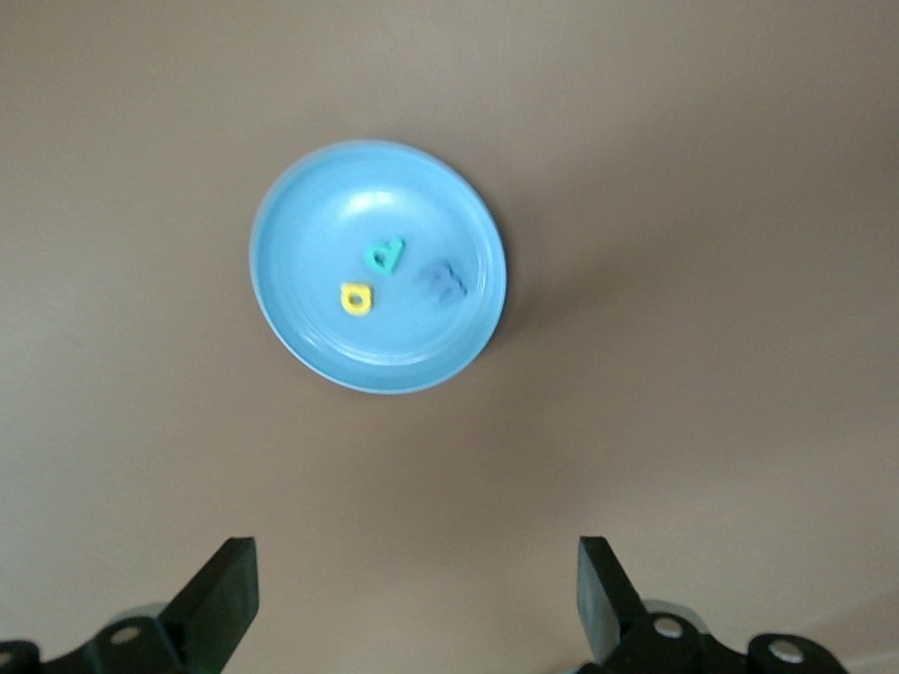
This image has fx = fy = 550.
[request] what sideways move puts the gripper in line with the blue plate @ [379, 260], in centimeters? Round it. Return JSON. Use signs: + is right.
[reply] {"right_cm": -5}
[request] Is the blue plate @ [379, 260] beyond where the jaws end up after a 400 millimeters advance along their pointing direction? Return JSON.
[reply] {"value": false}
